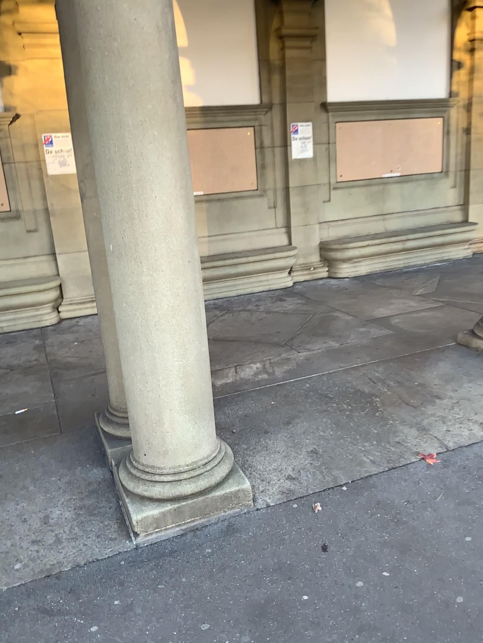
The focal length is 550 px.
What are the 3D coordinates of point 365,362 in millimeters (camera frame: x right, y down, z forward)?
(962, 317, 4255)

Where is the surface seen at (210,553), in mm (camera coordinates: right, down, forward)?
(-131, 978, 2318)

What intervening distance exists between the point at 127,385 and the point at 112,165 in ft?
3.21

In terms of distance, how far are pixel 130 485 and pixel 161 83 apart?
1.76 meters

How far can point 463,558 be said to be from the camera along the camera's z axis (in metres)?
2.20

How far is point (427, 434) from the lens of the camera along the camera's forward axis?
3.15 meters

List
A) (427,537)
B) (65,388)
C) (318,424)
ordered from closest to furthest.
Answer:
(427,537)
(318,424)
(65,388)

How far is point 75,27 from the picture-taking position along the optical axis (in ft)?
6.99

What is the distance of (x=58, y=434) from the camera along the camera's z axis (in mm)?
3443

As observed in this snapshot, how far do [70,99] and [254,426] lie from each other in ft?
6.84

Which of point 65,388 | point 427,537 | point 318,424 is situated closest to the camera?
point 427,537

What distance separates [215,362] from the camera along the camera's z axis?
4.46m

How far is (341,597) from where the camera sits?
6.75 feet

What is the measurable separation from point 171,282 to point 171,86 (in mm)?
787

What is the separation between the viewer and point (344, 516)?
2494 mm

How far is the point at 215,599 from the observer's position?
2.08m

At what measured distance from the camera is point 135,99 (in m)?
2.10

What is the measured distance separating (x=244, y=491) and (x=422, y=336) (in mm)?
2664

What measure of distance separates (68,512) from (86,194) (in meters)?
1.52

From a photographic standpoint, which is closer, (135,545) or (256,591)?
(256,591)

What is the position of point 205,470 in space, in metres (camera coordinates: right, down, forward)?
(-0.17, 0.70, 2.58)

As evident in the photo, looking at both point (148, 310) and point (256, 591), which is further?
point (148, 310)
